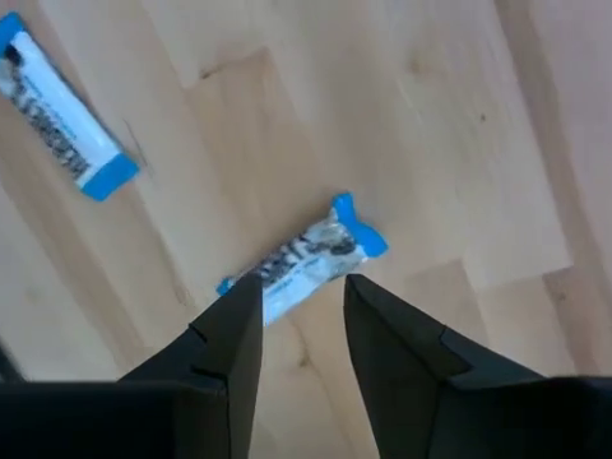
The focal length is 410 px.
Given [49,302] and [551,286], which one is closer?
[551,286]

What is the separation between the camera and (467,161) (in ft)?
0.612

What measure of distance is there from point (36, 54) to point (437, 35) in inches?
7.18

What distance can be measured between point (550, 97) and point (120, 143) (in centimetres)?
19.4

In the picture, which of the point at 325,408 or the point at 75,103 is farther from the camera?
the point at 325,408

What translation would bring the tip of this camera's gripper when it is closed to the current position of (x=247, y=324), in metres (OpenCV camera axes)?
(-0.013, 0.000, -0.032)

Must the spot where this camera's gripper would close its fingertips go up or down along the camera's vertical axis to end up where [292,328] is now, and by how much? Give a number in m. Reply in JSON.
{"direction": "down", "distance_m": 0.035}

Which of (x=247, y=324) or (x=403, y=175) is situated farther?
(x=403, y=175)

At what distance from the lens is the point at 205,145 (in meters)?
0.197

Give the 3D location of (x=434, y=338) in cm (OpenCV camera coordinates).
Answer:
(2.1, 1.8, 7.2)

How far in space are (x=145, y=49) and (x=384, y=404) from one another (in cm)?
18.1

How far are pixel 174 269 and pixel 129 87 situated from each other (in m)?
0.095

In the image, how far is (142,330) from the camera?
236 millimetres

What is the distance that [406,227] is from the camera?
0.653 ft

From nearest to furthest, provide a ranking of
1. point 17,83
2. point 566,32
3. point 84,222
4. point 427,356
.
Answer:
1. point 427,356
2. point 566,32
3. point 17,83
4. point 84,222

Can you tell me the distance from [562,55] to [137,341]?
0.252 metres

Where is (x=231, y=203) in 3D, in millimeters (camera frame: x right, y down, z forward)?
(-37, -13, 205)

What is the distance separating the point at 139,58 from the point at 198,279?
0.114 meters

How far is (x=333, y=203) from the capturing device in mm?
193

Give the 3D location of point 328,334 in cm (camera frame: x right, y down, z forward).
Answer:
(1.1, 5.6, 22.2)

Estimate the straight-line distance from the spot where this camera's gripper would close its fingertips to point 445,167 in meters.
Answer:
0.108

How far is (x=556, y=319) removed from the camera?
205 millimetres

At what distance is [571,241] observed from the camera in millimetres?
193

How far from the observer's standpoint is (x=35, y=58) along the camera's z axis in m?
0.186

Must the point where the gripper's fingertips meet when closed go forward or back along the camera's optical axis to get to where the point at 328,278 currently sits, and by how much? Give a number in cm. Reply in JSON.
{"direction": "forward", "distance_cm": 8.8}

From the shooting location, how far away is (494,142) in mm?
183

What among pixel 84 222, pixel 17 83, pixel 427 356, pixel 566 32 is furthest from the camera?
pixel 84 222
